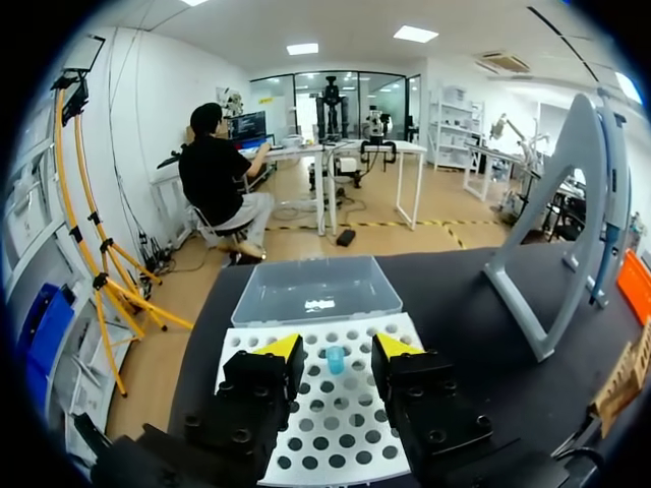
Let me know the depth of the white tip rack at x=347, y=428.
0.3 ft
Depth reading at pixel x=483, y=118?
10.3 ft
How distant is pixel x=357, y=210 from the white tip rack at x=347, y=428?
7.2 ft
Quick one: depth of pixel x=261, y=178?
10.8 ft
Checking: how far is pixel x=433, y=88 from my camera right now?
10.1 ft
is the camera less than 4 ft away from pixel x=507, y=197
No
Need depth of pixel x=180, y=191 from the camera.
5.9 ft
